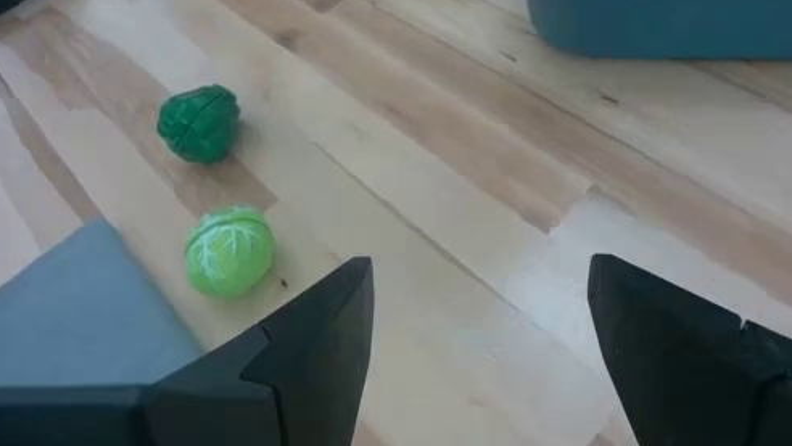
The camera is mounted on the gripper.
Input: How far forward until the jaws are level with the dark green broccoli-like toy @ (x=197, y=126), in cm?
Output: Around 23.1 cm
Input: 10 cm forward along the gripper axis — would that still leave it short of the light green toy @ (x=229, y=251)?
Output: Yes
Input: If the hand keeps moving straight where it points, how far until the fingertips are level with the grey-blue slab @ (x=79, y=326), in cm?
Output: Around 15.3 cm
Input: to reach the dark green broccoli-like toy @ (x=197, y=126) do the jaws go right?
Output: No
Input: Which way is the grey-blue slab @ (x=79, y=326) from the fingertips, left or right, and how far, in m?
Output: Left 0.213 m
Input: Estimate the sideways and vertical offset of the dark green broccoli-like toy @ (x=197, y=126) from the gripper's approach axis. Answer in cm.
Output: Left 16.3 cm, then down 2.7 cm
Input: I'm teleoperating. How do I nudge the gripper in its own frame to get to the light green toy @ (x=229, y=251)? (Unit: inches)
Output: Left 4.7 in, then down 3.0 in, then forward 6.0 in
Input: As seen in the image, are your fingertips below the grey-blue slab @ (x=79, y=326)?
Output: No
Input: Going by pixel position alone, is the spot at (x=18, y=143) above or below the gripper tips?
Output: Above
